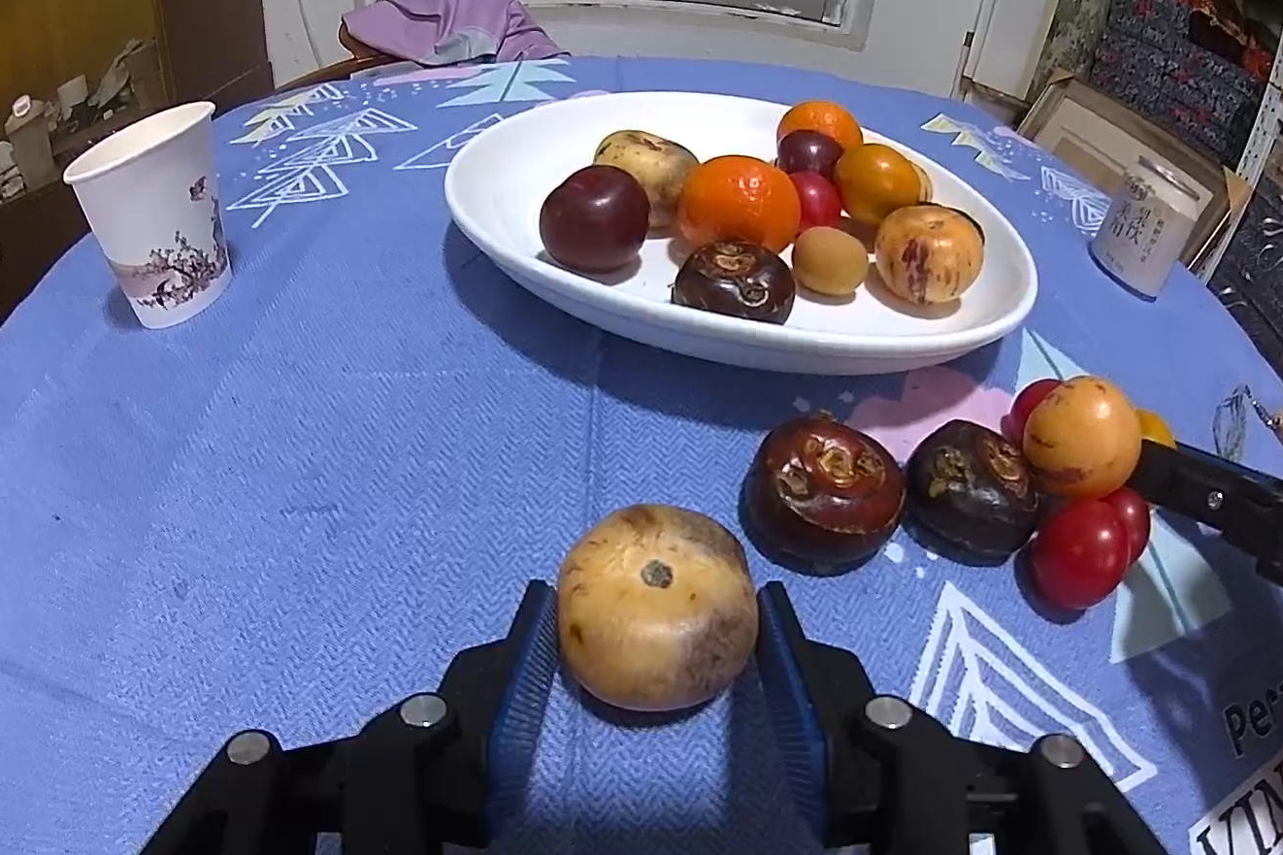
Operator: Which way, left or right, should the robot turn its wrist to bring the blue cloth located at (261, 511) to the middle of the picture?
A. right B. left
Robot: B
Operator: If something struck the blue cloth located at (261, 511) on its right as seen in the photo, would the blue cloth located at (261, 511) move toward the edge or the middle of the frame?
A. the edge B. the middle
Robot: A
